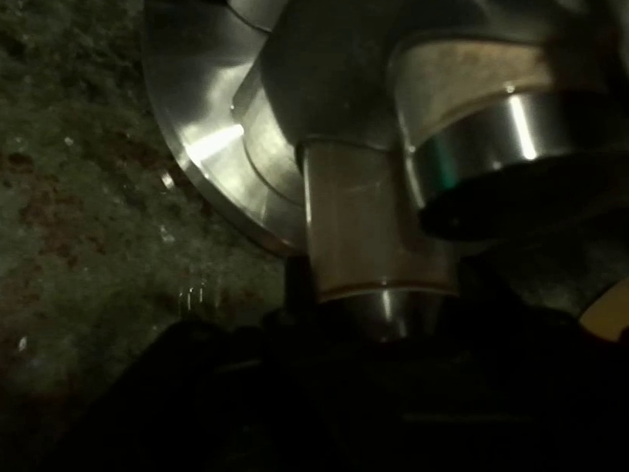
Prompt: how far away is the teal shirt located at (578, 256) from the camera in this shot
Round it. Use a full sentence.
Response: There isn't a teal shirt in this view.

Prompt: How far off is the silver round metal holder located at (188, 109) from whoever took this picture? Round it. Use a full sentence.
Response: Relative to the camera, the silver round metal holder located at (188, 109) sits at a depth of 22 centimetres.

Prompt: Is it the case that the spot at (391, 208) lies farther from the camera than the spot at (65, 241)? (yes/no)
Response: No

